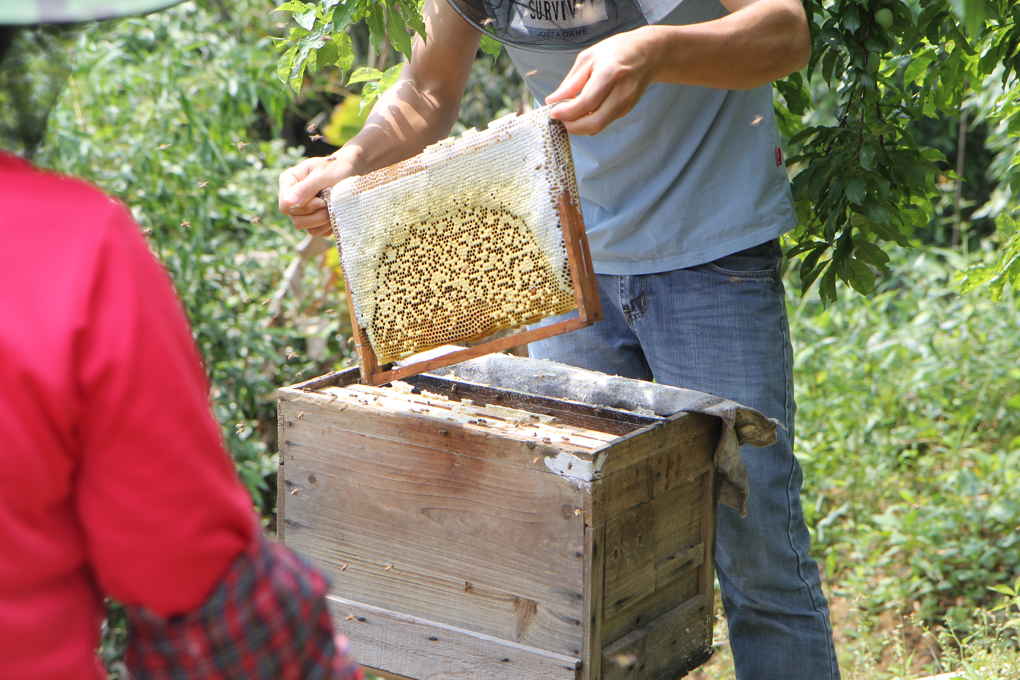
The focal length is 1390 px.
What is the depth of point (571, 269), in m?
2.02
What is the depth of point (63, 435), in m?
1.29
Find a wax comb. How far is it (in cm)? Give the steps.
Pixel: (464, 247)
Endpoints: (352, 318), (572, 177)
Size in the image = √((572 - 352)² + (318 - 177)²) = 261 px
Real size ≈ 39.5 cm
Distance from the camera = focal length × real size / size in the image = 1390 × 39.5 / 261 = 210.4 cm
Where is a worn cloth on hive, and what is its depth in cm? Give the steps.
Pixel: (627, 399)
Endpoints: (410, 359), (774, 442)
Size in the image = √((774 - 410)² + (442 - 359)²) = 373 px
Real size ≈ 58.3 cm
Distance from the camera = focal length × real size / size in the image = 1390 × 58.3 / 373 = 217.3 cm
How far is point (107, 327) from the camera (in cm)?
127.8
